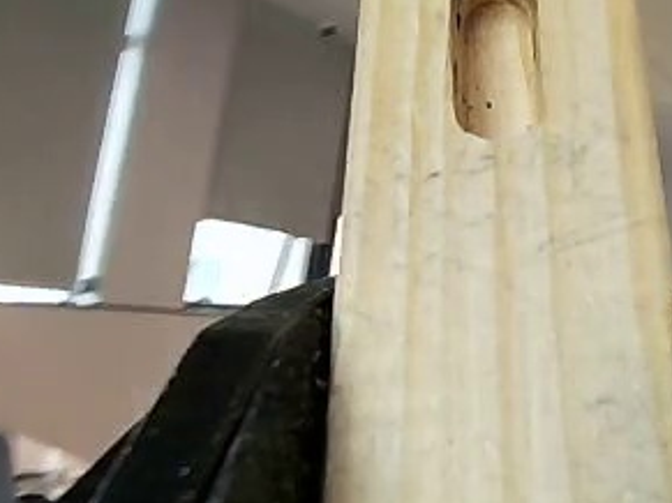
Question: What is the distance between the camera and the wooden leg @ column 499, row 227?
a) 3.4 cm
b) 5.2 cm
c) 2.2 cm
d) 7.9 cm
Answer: d)

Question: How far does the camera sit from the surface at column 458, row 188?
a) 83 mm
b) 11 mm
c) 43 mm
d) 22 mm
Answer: a)

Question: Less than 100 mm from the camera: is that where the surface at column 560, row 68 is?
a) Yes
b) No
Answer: a)

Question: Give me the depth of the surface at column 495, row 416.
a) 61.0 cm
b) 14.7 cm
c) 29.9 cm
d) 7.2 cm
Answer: d)

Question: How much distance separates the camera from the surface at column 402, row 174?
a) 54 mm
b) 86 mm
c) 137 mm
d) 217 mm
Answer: b)

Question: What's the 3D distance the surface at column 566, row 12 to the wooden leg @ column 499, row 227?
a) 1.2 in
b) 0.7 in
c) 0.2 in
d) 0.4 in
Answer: a)

